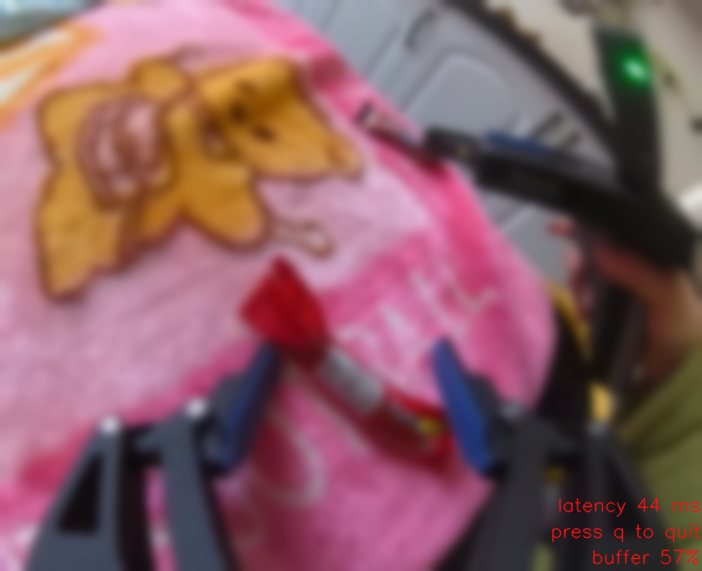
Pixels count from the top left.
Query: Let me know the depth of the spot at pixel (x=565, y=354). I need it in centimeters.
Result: About 41 centimeters from the camera.
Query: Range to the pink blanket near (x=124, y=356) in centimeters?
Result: Maybe 9 centimeters.
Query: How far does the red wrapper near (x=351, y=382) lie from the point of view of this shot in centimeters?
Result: Looks like 11 centimeters.
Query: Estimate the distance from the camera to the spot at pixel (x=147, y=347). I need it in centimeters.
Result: Approximately 9 centimeters.
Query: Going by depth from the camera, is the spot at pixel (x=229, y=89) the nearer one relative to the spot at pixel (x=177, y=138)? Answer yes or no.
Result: no
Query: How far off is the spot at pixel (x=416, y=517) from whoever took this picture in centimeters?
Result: Roughly 11 centimeters.
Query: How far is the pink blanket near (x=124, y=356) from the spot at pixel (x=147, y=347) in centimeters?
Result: Straight line: 1 centimeter.
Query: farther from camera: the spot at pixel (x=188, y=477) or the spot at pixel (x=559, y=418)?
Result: The spot at pixel (x=559, y=418) is farther.
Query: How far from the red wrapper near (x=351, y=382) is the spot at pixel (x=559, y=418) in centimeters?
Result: I get 47 centimeters.
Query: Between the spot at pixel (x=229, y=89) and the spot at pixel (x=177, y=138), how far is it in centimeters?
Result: ~5 centimeters
